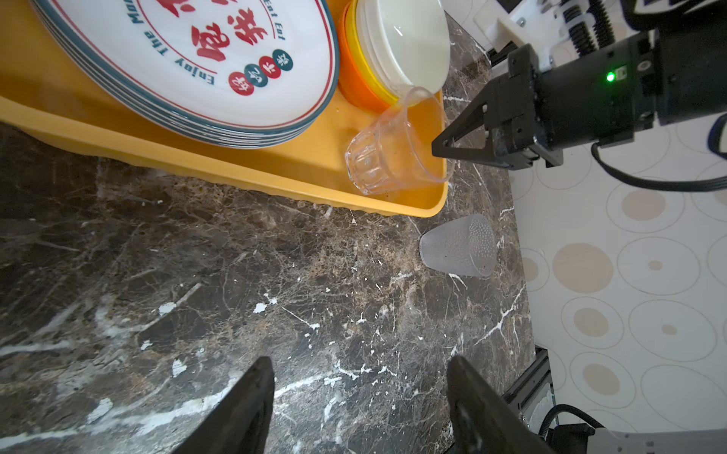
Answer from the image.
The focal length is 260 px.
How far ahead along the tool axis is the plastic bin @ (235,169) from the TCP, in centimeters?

Approx. 8.7 centimeters.

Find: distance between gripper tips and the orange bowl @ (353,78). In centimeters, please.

Approx. 24.7 centimeters.

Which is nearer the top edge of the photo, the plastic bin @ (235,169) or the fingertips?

The plastic bin @ (235,169).

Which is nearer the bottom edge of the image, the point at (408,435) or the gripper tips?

The point at (408,435).

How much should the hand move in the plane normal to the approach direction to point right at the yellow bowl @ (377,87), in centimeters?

2.0 centimeters right, 9.0 centimeters up.

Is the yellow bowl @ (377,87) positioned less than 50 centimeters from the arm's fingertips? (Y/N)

Y.

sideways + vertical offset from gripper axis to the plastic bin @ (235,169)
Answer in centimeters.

7.1 centimeters left, 4.9 centimeters up.

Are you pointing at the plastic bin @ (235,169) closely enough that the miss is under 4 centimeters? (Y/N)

N.

